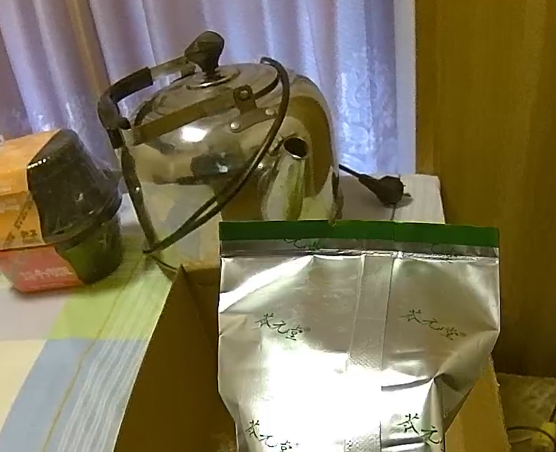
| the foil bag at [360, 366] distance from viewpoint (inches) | 4.4 |
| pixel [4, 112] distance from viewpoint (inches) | 63.3 |
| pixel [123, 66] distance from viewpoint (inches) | 59.3 |
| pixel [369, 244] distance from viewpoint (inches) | 5.2 |
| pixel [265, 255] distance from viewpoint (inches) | 5.4 |
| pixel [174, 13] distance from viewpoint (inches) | 56.0 |
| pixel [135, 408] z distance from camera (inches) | 11.6 |
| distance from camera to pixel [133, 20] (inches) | 56.7 |
